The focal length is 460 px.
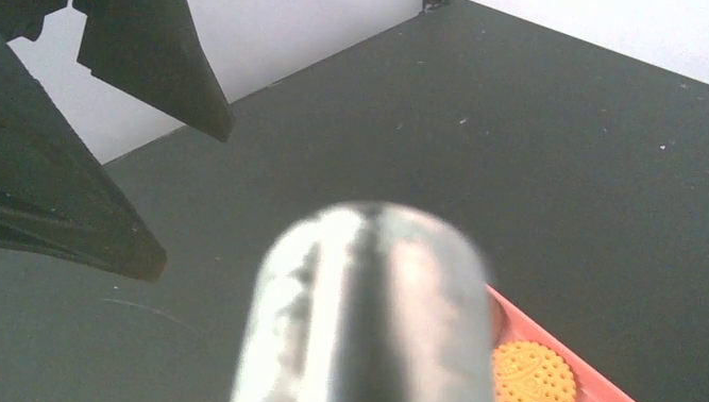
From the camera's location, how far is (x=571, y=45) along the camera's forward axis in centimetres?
50.4

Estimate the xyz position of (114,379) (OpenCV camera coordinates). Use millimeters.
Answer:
(-153, 113, 278)

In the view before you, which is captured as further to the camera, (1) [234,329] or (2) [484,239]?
(2) [484,239]

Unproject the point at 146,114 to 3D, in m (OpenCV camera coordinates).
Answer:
(-0.224, -0.093, 0.486)

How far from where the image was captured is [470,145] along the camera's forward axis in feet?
1.33

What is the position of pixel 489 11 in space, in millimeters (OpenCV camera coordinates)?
(164, -232, 582)

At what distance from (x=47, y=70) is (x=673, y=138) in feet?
1.79

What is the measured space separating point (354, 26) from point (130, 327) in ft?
1.50

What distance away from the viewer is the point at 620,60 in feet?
1.55

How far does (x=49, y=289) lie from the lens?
33.6 cm

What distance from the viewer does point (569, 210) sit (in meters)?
0.34

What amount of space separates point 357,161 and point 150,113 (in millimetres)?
246

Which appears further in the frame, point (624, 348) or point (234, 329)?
point (234, 329)

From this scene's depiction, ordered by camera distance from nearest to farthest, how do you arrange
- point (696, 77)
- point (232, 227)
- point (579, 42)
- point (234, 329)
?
point (234, 329)
point (232, 227)
point (696, 77)
point (579, 42)

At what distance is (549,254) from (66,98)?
0.45m

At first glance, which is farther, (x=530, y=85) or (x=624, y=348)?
(x=530, y=85)

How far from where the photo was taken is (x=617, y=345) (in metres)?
0.27

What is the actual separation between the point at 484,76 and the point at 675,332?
29.6 centimetres

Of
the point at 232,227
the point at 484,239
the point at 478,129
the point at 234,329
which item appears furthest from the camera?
the point at 478,129

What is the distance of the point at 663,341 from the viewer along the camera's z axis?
265 mm

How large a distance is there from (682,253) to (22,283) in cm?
47.7

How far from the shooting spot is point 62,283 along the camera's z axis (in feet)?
1.11

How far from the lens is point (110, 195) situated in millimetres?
125
